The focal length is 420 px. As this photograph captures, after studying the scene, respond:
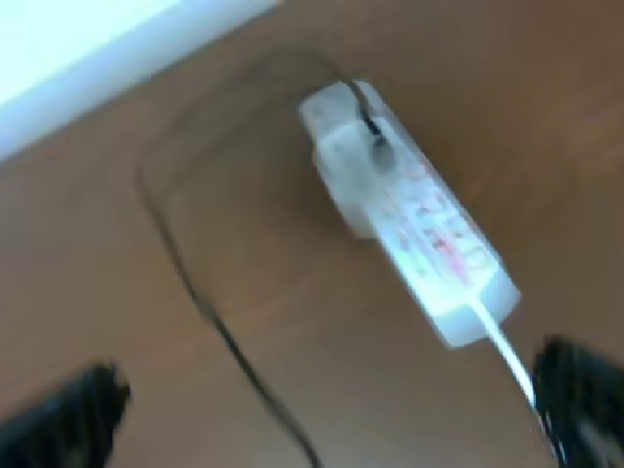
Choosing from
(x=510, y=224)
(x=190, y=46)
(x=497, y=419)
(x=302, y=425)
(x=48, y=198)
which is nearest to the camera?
(x=497, y=419)

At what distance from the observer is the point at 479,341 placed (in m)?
0.31

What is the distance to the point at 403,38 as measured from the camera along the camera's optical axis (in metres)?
0.43

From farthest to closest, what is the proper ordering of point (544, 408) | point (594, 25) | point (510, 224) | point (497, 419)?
point (594, 25)
point (510, 224)
point (497, 419)
point (544, 408)

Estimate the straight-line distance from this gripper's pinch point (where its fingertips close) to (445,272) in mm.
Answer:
238

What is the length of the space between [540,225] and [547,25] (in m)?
0.21

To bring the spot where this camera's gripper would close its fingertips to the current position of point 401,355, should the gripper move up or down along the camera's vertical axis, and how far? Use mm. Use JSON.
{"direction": "down", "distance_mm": 58}

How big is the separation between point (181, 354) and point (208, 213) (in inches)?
5.09

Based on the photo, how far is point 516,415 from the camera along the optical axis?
29.0 cm

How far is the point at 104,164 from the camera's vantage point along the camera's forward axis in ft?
1.48

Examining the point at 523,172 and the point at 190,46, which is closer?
the point at 523,172

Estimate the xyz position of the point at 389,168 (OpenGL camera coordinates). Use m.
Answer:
(0.064, 0.054, -0.347)

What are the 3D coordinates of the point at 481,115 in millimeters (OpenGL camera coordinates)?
(155, 109, -383)

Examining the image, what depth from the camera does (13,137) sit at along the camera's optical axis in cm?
46.9

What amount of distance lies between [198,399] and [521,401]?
0.797ft

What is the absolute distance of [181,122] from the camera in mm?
450

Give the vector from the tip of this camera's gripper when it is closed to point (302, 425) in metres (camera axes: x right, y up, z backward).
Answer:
(-0.007, -0.109, -0.221)

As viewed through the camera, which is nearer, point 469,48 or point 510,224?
point 510,224

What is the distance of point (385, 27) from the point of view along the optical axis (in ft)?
1.45

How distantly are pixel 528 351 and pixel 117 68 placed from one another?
1.583 ft

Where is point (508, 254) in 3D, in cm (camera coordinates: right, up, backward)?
(15.6, -1.6, -33.2)

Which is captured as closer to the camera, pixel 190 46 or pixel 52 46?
pixel 52 46

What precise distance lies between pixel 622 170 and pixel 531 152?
69mm

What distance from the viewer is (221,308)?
36.3 cm

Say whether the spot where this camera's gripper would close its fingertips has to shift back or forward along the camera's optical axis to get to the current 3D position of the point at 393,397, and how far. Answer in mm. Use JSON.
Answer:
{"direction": "forward", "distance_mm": 215}

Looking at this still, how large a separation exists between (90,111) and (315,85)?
0.868 feet

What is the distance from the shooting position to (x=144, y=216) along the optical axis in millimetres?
415
